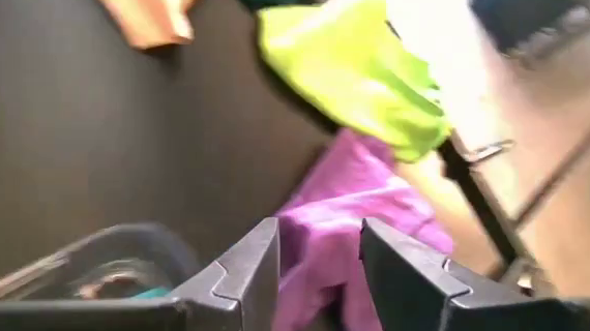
Operator: I'd like the distance from the camera to the spot at pixel [514, 251]. In centimetres, please.
Robot: Around 44.6 cm
Operator: How far off is the spot at pixel [483, 23] from the spot at pixel [335, 100] in centimetres?
Robot: Around 271.5 cm
Operator: What's the distance from my viewpoint to the spot at pixel [335, 100] in centimetres?
Robot: Around 36.8 cm
Operator: Identify whichever of the spot at pixel [74, 272] and the spot at pixel [483, 23] lies farther from the camera.
Robot: The spot at pixel [483, 23]
Operator: Give me the depth of the spot at pixel [260, 330]. In centimetres, please.
Robot: Around 7.4 cm
Operator: What depth would a depth sensor at the camera report for the spot at pixel [381, 213] in centimetres?
Robot: Around 29.5 cm
Operator: How far does the camera sit from the spot at pixel [560, 193] in centimetres?
Robot: Around 231.3 cm
